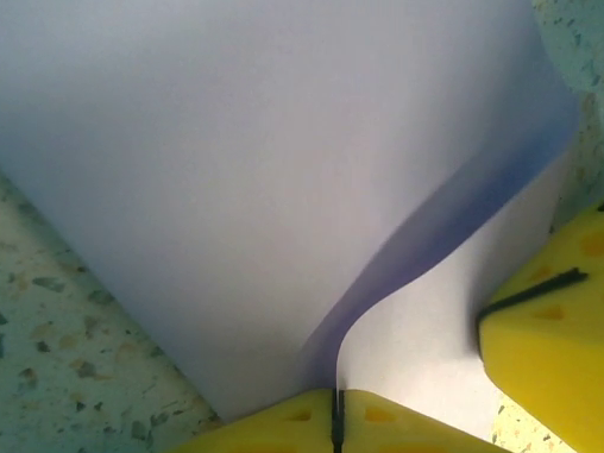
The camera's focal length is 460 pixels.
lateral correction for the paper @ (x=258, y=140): left
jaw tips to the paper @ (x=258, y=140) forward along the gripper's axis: 6 mm
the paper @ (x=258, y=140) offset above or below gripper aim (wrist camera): 54 mm up
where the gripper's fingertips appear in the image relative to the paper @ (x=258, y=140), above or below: below
